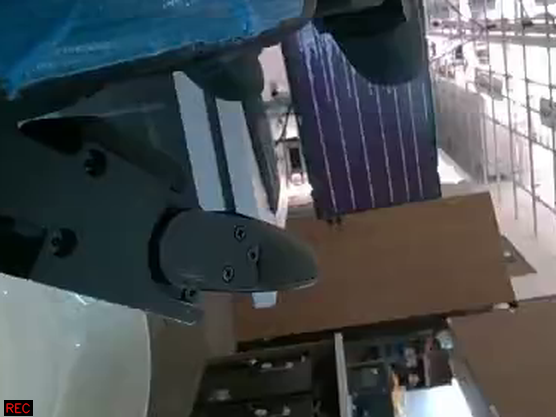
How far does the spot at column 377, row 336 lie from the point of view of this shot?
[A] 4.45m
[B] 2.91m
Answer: B
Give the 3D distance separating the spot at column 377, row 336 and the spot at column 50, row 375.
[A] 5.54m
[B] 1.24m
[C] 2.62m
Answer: C
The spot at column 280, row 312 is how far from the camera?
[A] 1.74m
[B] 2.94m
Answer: B
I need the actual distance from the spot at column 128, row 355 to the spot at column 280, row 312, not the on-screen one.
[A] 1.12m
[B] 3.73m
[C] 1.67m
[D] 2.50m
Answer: D
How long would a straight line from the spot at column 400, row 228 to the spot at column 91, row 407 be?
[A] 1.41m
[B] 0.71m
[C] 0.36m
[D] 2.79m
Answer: D
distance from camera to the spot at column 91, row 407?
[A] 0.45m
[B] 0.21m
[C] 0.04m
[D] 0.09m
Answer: A
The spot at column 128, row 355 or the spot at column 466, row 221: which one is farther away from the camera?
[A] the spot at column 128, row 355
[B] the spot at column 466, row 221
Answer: B
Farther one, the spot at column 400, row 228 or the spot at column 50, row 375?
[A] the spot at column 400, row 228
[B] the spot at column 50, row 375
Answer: A
